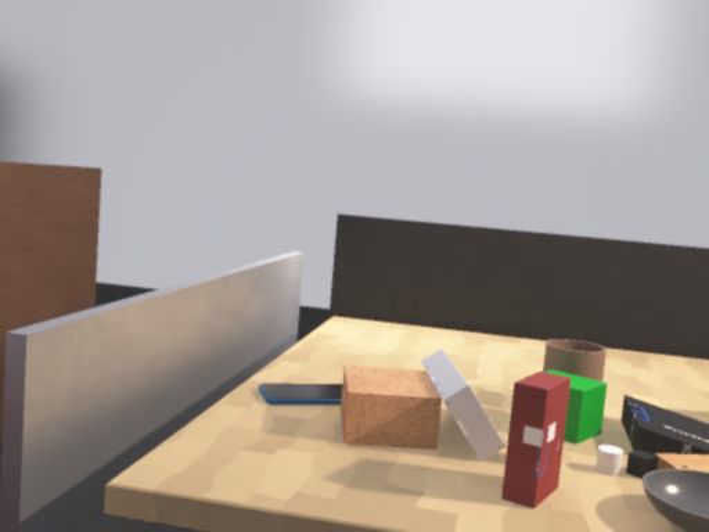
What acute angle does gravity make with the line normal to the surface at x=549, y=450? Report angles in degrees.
90

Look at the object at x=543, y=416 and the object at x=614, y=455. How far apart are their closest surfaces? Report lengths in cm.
7.9

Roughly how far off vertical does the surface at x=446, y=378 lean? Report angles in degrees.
54

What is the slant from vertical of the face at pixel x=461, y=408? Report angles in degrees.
0

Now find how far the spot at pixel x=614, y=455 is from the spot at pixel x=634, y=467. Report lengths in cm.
2.9

